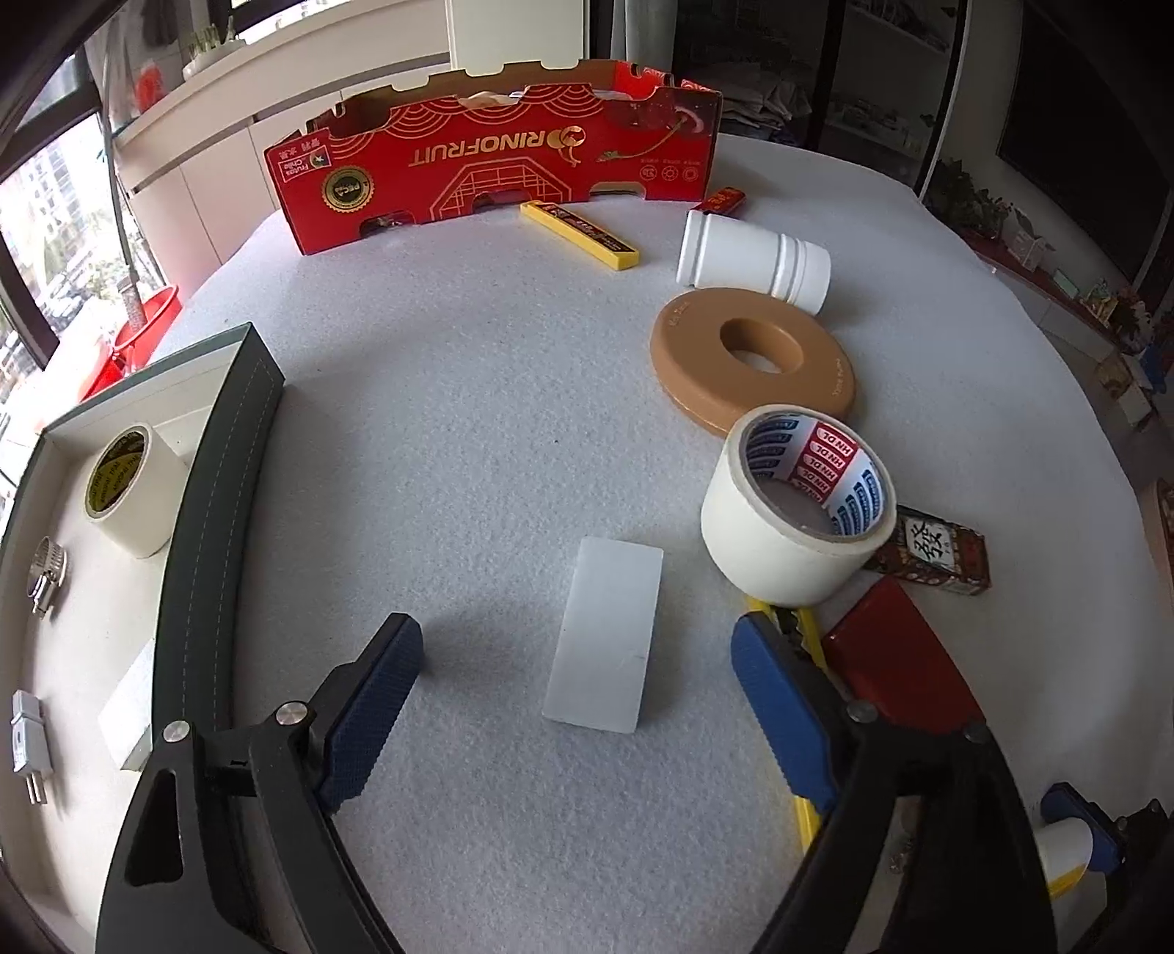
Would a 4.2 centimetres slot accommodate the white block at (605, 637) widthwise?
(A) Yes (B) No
(A) Yes
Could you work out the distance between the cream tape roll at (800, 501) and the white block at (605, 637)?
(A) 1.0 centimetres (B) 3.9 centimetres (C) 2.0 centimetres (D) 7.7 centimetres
(D) 7.7 centimetres
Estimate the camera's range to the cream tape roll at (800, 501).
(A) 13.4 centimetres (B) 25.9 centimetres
(A) 13.4 centimetres
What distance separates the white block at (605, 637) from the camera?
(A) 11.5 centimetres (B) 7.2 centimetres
(A) 11.5 centimetres
